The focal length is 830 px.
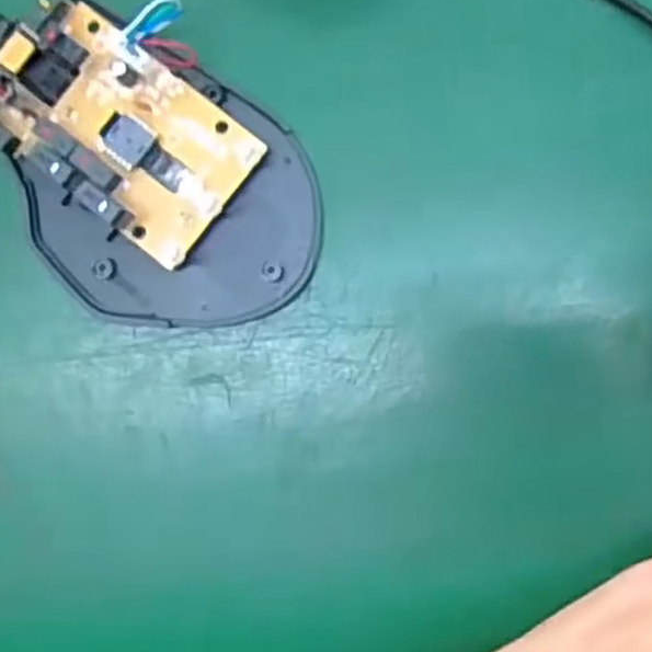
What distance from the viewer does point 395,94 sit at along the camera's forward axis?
23.8 cm

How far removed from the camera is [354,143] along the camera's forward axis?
0.238m

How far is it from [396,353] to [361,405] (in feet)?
0.059

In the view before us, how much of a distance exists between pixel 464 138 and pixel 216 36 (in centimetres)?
7.7

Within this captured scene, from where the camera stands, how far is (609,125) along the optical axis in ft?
0.756

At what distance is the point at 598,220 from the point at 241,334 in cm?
10.7

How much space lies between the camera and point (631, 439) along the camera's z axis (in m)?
0.231

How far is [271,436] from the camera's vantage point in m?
0.237

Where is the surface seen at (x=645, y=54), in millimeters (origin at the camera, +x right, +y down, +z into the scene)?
(90, -77, 225)

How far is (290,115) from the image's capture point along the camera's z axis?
0.239 m

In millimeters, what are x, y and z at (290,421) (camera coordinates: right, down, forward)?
(-9, 27, 236)

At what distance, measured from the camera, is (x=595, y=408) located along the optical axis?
0.758 ft

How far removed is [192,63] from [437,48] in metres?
0.070

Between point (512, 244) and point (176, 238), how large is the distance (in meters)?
0.094

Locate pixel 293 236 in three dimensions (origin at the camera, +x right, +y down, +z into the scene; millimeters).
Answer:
(-9, -25, 238)

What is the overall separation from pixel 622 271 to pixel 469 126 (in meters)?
0.061

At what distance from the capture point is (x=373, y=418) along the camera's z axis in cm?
23.4

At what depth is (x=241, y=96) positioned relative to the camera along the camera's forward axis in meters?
0.241
